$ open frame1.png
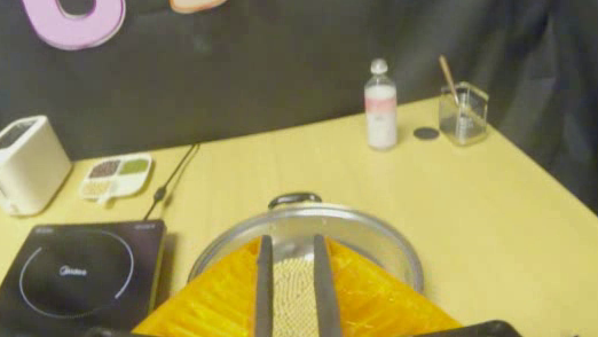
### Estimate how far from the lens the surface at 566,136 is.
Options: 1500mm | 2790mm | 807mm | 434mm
807mm

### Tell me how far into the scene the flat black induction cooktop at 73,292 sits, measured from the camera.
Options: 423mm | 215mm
423mm

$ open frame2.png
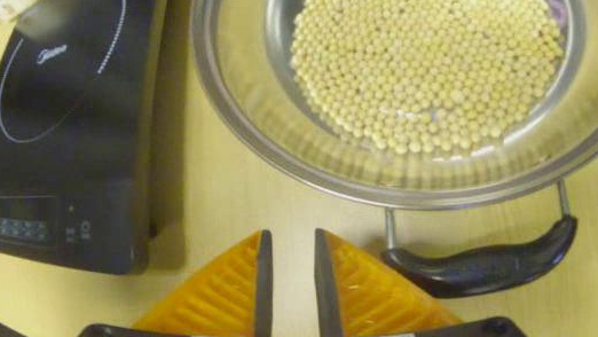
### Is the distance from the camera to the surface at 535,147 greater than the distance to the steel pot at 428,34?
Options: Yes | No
No

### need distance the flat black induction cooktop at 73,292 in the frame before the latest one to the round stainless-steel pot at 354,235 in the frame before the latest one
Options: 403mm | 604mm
403mm

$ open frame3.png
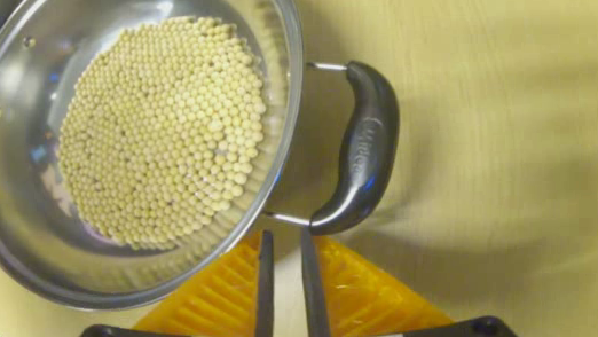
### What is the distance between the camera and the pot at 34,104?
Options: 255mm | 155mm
255mm

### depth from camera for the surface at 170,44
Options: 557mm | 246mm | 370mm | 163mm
246mm

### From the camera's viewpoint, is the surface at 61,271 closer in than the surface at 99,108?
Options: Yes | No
Yes

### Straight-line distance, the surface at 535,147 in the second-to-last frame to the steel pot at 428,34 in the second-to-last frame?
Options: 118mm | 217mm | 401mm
118mm

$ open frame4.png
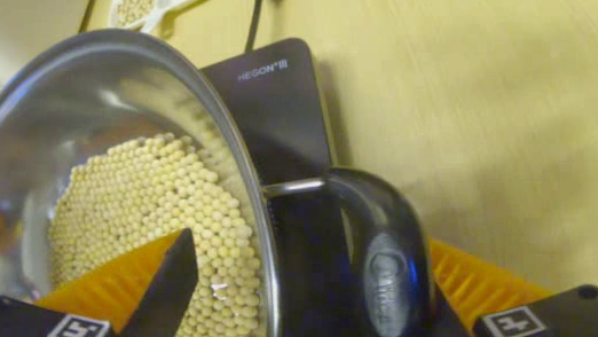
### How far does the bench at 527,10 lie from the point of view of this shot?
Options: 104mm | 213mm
213mm

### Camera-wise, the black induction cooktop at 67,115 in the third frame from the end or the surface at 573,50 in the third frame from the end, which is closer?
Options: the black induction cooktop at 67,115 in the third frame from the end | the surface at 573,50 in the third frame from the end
the surface at 573,50 in the third frame from the end

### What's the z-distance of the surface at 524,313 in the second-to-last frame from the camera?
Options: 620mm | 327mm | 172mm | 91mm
172mm

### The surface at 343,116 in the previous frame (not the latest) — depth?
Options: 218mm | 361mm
218mm

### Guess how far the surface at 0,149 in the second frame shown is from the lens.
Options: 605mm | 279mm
279mm

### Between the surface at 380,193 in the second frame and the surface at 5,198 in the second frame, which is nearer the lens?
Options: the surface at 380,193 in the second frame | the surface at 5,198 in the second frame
the surface at 380,193 in the second frame

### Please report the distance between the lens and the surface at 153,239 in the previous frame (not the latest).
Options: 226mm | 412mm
226mm

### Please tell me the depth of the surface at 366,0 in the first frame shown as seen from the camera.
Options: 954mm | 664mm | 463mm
664mm

